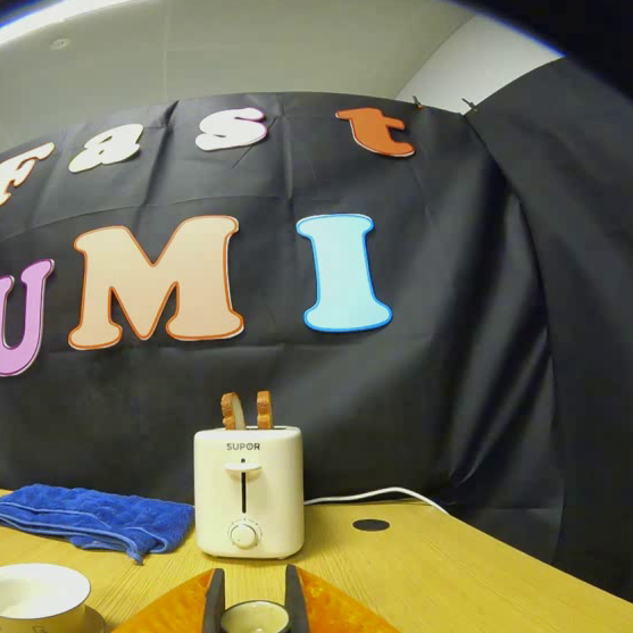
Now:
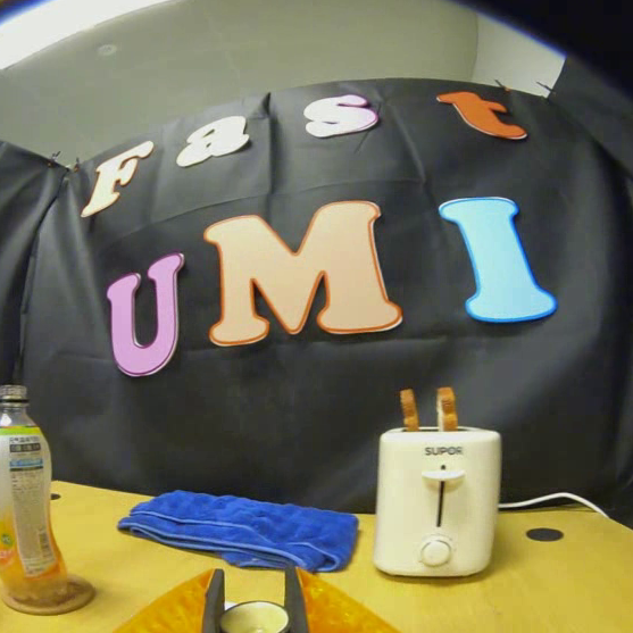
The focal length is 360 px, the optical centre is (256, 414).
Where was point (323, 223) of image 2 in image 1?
[183, 236]
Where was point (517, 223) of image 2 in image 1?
[369, 239]
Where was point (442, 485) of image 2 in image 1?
[243, 476]
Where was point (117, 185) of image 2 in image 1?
[10, 186]
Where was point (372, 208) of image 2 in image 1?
[232, 223]
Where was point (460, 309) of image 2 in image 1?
[299, 319]
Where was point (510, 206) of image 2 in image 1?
[367, 223]
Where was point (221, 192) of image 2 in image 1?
[99, 201]
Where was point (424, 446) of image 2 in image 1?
[227, 442]
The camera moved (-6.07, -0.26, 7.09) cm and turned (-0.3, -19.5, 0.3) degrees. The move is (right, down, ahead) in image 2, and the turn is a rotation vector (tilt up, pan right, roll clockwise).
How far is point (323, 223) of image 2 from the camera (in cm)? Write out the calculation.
Same point in image 1: (183, 236)
Lens distortion: too large to triangulate
Depth by eye: about 66.9 cm
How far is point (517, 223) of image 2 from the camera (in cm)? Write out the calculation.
Same point in image 1: (369, 239)
Lens distortion: too large to triangulate
Depth by eye: about 48.6 cm
